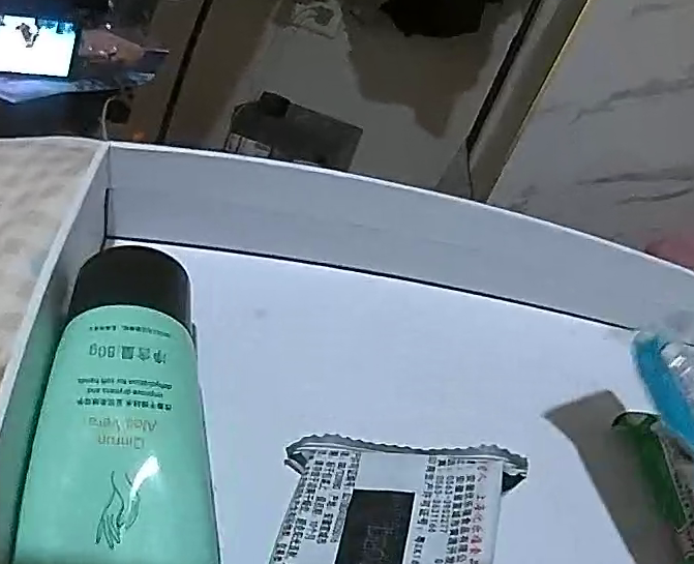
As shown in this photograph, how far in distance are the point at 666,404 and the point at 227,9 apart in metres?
1.640

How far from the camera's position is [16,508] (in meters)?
0.115

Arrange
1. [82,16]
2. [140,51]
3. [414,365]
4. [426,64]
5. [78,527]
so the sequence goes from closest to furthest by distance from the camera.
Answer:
[78,527], [414,365], [82,16], [140,51], [426,64]

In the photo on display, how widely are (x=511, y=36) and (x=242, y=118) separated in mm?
646

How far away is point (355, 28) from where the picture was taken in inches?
61.81

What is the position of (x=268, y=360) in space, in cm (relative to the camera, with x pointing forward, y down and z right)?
(18.2, 2.2, -2.3)

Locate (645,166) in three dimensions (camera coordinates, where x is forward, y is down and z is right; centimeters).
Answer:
(108.6, -24.3, 54.5)

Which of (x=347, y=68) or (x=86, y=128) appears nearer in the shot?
(x=86, y=128)

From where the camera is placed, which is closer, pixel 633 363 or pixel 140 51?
pixel 633 363

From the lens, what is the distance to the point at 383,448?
0.146 m

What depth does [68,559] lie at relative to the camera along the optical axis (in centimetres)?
10.8

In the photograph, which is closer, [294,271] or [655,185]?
[294,271]

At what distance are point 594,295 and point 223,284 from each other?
13.9 cm

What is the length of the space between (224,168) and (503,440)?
0.390 feet

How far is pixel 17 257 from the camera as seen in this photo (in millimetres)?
185

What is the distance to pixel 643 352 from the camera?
23.7 cm

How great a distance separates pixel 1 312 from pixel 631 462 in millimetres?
207

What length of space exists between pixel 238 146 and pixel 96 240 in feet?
4.221

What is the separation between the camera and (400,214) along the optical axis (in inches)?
8.27

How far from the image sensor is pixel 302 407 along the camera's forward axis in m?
0.173

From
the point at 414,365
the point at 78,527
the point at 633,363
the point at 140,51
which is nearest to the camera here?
the point at 78,527

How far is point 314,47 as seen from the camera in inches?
63.54

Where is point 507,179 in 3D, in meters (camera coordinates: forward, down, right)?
(1.143, -0.198, 0.290)
